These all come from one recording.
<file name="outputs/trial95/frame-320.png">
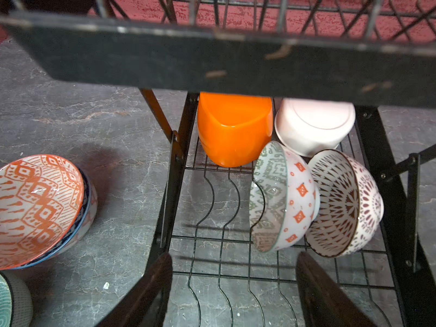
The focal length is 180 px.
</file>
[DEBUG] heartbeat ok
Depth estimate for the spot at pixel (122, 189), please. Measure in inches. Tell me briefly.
Around 12 inches.
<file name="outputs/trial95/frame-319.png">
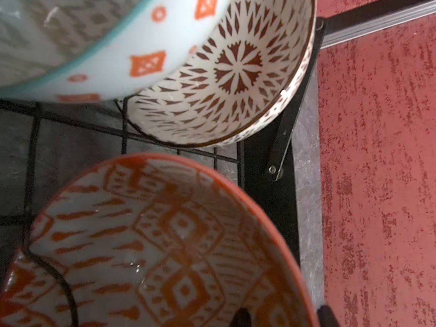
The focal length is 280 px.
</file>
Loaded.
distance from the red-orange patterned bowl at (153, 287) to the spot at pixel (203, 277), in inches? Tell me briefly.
Straight line: 1 inch.
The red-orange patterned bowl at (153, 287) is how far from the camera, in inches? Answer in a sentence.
The camera is 5 inches from the red-orange patterned bowl at (153, 287).
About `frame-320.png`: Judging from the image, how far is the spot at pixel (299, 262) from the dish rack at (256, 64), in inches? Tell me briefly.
approx 3 inches
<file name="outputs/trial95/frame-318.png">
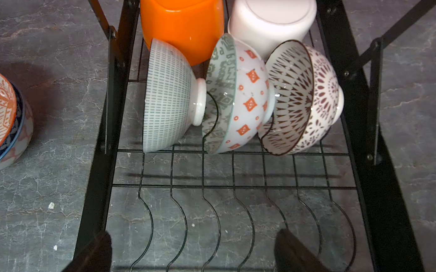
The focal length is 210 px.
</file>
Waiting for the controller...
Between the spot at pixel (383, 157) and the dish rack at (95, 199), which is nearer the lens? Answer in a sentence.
Pretty sure it's the dish rack at (95, 199).
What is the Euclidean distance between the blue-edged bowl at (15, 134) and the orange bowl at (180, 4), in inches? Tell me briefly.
roughly 8 inches
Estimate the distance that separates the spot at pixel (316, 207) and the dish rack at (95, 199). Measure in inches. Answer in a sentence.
It comes to 10 inches.
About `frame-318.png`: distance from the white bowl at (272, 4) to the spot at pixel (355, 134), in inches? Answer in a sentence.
It's about 7 inches.
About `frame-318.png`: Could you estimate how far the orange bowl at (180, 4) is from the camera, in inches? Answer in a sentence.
The orange bowl at (180, 4) sits about 8 inches away.
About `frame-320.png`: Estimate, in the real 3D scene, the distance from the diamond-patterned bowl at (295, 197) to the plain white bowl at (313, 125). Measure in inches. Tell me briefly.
About 5 inches.
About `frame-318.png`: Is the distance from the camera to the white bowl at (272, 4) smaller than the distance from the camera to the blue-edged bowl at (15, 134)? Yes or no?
No.
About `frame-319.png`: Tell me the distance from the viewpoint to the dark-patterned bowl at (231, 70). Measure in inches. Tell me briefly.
Around 7 inches.
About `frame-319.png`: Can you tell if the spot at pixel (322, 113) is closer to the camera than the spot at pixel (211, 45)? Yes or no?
No.
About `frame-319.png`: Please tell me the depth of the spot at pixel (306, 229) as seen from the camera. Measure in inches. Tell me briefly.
Around 16 inches.
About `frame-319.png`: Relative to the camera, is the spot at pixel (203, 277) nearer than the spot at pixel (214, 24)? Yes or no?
No.
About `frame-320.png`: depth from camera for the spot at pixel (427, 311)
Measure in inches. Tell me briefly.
7 inches.
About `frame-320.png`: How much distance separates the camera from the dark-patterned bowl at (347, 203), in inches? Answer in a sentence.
Its depth is about 9 inches.
